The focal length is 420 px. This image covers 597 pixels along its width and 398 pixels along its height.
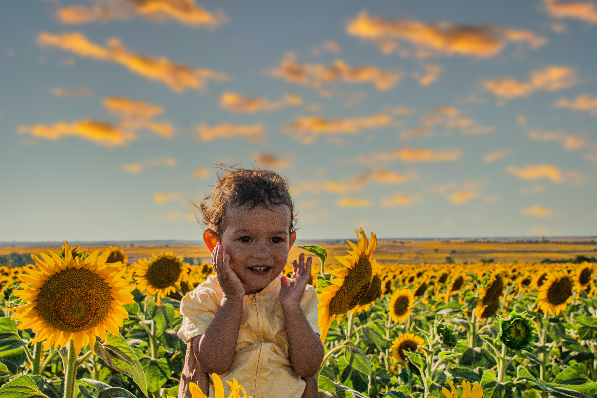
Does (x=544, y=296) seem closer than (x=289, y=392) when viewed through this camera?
No

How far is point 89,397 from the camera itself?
2393 mm

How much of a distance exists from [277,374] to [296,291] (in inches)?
17.1

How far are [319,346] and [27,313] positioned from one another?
1.65 metres

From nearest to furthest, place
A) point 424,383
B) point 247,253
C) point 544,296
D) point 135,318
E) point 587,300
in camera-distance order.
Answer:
1. point 247,253
2. point 424,383
3. point 135,318
4. point 544,296
5. point 587,300

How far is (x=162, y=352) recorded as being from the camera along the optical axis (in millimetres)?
4109

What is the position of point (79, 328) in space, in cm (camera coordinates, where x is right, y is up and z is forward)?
(-125, -73, 241)

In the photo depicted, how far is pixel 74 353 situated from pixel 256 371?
3.46 feet

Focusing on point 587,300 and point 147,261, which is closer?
point 147,261

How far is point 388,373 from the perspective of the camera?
5.36 m

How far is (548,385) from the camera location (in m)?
3.02

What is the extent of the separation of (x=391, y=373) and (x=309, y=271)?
434cm

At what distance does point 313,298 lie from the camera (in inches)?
96.5

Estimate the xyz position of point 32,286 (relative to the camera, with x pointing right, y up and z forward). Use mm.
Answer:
(-1506, -493, 2404)

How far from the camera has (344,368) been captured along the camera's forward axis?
135 inches

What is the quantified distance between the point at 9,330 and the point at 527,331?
359 cm

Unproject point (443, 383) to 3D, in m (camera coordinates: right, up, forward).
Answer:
(1.08, -1.37, 3.15)

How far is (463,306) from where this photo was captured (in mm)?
5996

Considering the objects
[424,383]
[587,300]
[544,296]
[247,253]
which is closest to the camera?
[247,253]

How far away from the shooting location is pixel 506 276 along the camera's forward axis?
8.66 metres

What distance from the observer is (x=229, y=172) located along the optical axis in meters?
2.70

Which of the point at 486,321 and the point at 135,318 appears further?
the point at 486,321

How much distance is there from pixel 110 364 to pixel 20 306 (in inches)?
24.0
